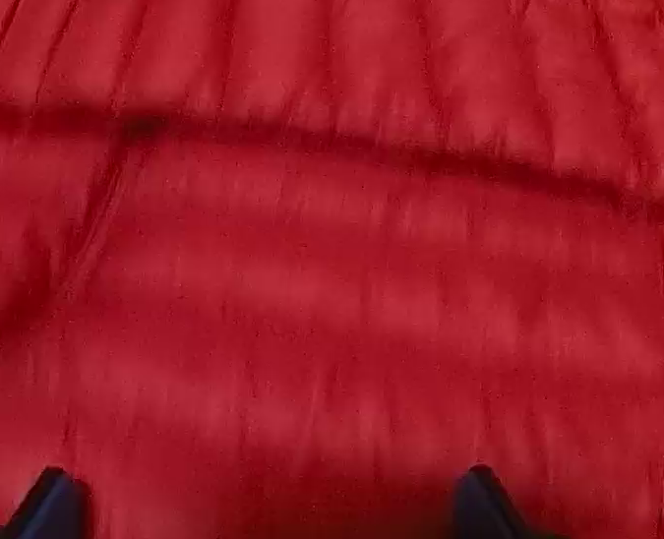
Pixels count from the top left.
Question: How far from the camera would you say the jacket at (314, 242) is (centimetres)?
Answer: 16.2 cm

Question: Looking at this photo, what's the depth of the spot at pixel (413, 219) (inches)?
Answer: 6.6 in

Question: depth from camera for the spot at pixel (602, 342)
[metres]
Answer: 0.143 m

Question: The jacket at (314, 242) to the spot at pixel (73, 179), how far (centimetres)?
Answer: 8.2 cm

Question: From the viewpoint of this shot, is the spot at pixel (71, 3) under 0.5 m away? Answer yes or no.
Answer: Yes

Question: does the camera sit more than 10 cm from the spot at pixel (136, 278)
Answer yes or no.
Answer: Yes

